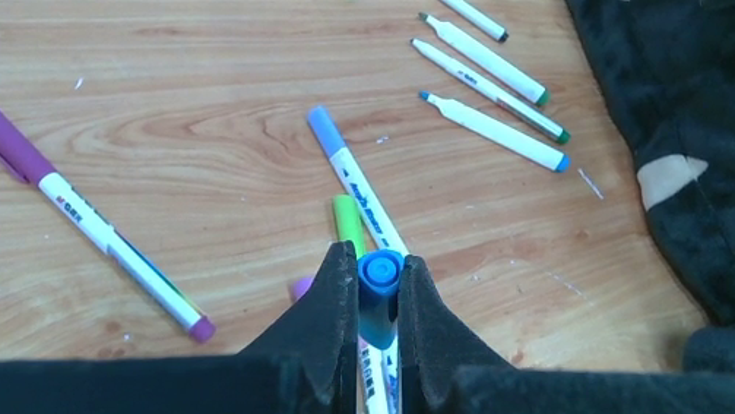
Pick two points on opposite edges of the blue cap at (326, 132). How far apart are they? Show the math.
Real size ≈ 2.9 cm
Opposite edges: (313, 108), (337, 151)
Size in pixels = √((337 - 313)² + (151 - 108)²) = 49 px
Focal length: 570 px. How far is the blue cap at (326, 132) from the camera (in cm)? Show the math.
Distance from the camera = focal length × real size / size in pixels = 570 × 2.9 / 49 = 33.7 cm
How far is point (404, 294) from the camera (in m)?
0.112
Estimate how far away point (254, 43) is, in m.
0.346
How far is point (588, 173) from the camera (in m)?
0.402
